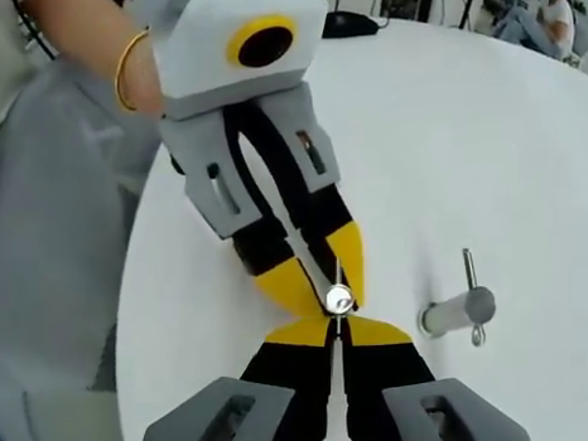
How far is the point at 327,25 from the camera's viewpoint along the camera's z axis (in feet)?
1.070

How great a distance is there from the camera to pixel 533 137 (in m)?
0.222

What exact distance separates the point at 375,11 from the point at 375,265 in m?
2.024

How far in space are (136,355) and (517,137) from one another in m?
0.444

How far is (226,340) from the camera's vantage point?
169 millimetres

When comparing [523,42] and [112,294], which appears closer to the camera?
[112,294]

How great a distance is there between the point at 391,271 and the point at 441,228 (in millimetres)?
56

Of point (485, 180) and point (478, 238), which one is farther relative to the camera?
point (485, 180)

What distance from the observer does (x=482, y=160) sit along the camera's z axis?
0.701 feet

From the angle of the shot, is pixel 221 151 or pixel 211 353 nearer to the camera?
pixel 221 151

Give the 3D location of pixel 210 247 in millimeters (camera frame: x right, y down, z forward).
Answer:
(-66, 22, 202)

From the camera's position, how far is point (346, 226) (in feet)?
0.447

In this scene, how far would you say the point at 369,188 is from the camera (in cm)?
21.2

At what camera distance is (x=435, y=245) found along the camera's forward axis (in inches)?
7.21

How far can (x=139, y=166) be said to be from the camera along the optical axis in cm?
25.6

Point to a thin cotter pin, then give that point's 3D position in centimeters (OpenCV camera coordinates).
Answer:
(338, 299), at (2.0, 3.7, 11.9)

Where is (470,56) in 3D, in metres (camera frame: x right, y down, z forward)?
(0.287, -0.274, 0.310)

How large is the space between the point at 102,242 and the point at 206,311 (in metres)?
0.135
